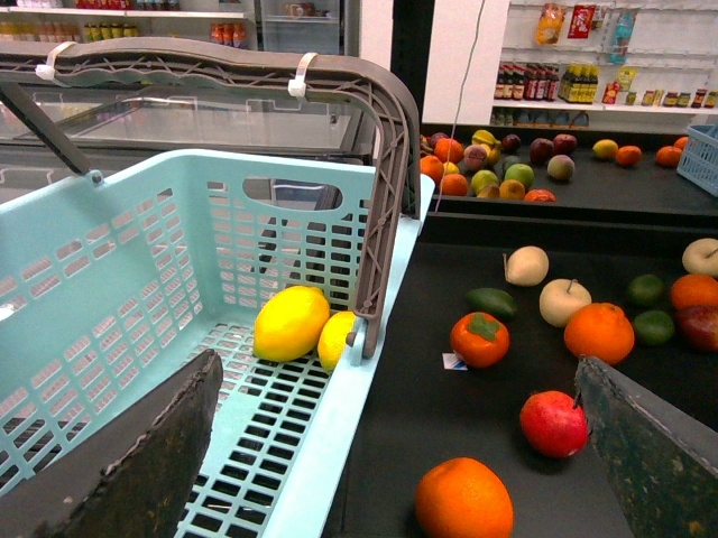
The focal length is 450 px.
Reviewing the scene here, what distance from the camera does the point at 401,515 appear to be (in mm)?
492

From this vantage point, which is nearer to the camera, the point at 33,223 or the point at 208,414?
the point at 208,414

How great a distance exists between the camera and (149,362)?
0.435 metres

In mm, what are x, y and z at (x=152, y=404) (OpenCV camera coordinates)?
(-36, 23, 78)

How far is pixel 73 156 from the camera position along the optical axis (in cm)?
34.5

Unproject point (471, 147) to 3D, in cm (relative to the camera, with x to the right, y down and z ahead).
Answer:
(37.9, -42.1, 149.3)

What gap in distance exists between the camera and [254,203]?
0.461 meters

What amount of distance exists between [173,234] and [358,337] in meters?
0.319

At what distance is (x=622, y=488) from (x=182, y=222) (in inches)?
18.07

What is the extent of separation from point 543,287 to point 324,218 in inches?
23.84

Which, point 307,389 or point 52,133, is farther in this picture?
point 307,389

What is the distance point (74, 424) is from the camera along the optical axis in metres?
0.358

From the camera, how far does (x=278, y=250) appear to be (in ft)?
1.559

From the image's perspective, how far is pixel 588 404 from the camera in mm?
97

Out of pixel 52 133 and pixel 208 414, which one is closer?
pixel 208 414

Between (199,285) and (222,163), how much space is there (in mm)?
142

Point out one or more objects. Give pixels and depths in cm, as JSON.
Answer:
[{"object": "lemon", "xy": [292, 322], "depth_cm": 43.3}, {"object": "teal basket", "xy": [122, 279], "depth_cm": 39.6}]

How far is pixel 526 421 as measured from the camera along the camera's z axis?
0.555 meters
